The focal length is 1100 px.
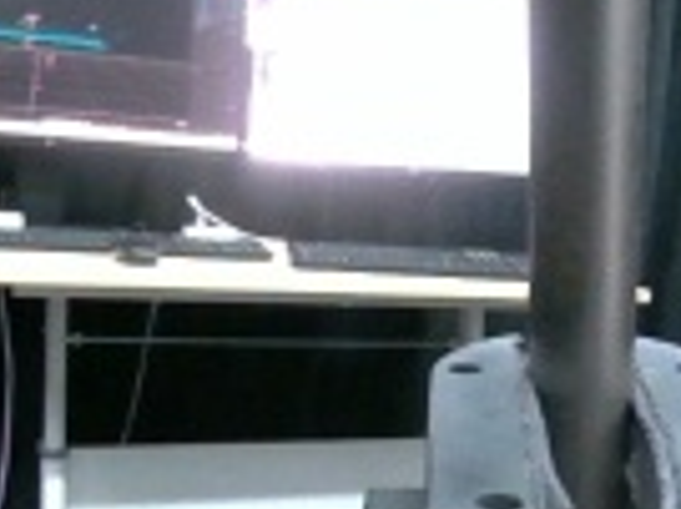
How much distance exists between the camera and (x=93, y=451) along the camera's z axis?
72.87 inches

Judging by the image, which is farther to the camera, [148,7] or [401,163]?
[401,163]

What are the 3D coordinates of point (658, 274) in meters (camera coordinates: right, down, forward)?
(0.720, 0.046, 2.419)

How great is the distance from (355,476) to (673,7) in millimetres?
1209

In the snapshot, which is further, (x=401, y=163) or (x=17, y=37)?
(x=401, y=163)

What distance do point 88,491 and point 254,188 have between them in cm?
60.3

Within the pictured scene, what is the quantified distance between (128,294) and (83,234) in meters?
0.341

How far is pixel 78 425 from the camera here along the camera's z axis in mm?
2035

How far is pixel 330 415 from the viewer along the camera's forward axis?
7.094 ft

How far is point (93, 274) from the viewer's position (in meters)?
1.450

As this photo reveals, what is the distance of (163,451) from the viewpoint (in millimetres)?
1886

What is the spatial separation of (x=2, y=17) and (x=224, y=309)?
0.633 m

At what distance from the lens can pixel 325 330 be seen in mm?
2125

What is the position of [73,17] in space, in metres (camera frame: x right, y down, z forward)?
(-0.402, -0.357, 1.772)

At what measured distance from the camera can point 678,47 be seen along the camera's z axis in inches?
92.57

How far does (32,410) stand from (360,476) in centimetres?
60.0

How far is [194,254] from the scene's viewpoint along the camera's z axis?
1.674 m

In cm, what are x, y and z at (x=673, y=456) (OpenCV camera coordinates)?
(2.6, 1.6, 8.3)

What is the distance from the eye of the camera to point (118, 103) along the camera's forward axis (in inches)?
71.18

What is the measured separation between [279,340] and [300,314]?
0.202 feet
